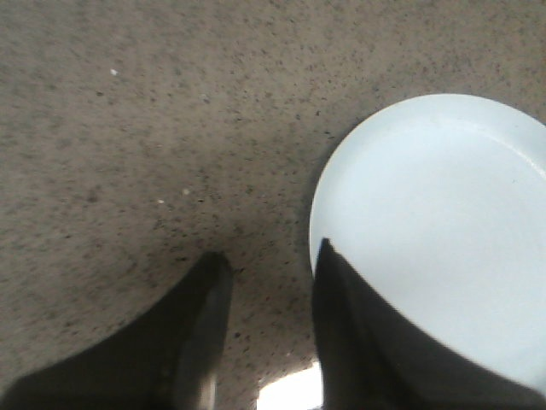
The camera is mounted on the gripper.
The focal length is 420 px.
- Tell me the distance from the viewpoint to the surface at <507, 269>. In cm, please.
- 24.5 cm
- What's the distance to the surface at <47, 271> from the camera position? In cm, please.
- 22.5 cm
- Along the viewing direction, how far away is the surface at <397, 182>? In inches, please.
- 9.9 in
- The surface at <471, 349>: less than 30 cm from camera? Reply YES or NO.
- YES
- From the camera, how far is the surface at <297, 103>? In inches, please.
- 10.3 in
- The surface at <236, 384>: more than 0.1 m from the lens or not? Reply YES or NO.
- YES
